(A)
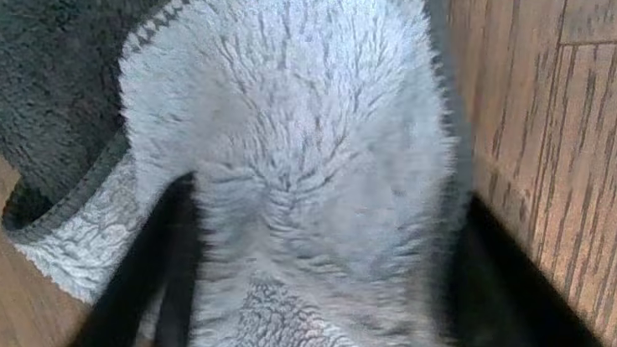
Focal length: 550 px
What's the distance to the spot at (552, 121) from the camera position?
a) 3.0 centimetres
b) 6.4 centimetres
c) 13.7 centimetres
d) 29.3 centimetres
c)

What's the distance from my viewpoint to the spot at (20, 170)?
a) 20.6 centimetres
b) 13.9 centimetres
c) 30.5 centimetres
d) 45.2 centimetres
b)

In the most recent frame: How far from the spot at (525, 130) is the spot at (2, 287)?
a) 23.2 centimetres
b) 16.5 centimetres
b)

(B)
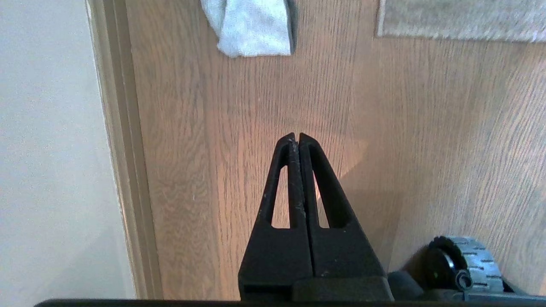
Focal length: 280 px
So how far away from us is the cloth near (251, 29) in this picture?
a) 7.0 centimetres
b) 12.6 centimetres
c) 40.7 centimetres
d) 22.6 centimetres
c)

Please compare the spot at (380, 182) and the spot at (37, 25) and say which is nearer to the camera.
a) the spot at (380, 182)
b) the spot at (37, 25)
b)

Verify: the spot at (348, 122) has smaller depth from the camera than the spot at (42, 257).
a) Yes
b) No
b)

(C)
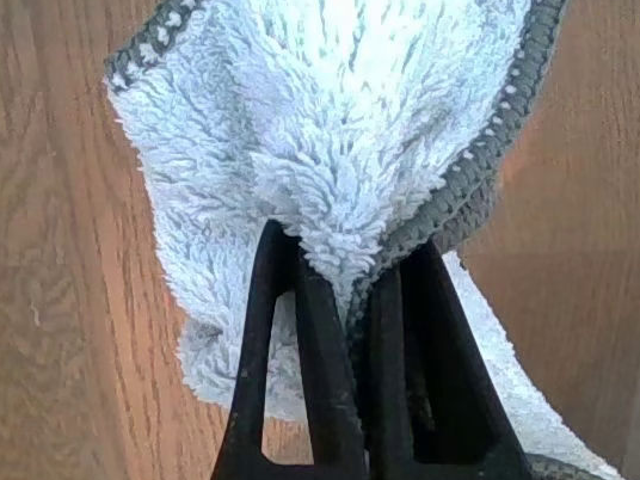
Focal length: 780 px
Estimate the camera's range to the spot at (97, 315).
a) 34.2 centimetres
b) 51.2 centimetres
b)

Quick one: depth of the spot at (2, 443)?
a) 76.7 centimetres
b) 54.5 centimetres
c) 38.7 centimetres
b)

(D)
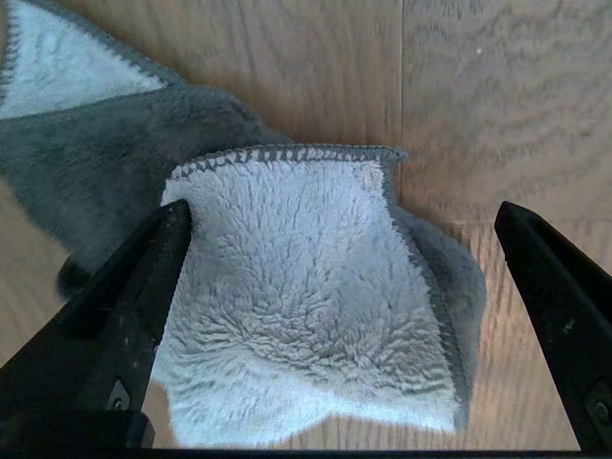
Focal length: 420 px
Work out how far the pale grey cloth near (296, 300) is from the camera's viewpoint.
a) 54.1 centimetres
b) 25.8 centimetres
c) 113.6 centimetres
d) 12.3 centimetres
d)

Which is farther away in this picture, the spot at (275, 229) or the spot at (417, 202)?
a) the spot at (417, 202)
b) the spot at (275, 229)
a)

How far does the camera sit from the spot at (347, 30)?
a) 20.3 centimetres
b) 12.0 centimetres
b)

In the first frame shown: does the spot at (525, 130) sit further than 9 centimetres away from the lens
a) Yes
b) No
a)

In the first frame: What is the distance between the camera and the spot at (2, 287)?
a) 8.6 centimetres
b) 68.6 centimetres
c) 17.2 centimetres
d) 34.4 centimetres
c)

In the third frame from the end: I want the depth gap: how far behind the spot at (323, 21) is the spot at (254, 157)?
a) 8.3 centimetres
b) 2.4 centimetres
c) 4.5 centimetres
a)

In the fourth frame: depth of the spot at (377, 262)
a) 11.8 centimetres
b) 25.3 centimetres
a)

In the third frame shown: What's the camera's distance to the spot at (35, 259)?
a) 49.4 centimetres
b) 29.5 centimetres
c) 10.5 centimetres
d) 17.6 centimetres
a)

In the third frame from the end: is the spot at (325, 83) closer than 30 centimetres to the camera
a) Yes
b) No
b)

